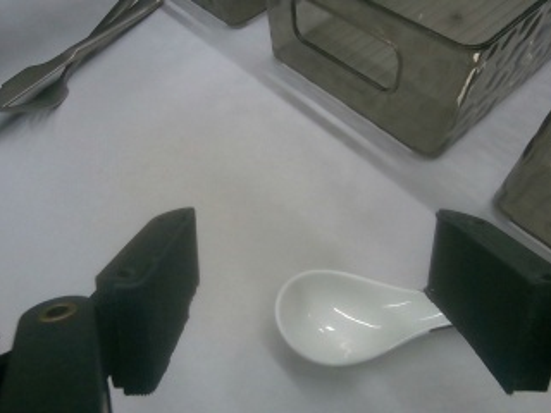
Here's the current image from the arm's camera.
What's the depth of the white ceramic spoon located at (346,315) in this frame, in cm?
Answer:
17.7cm
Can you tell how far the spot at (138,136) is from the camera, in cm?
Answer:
25.5cm
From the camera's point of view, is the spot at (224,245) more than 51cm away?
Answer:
no
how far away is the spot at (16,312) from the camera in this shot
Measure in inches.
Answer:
7.7in
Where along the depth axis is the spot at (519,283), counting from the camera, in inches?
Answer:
2.7in
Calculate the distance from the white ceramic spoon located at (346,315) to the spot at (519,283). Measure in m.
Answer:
0.115m
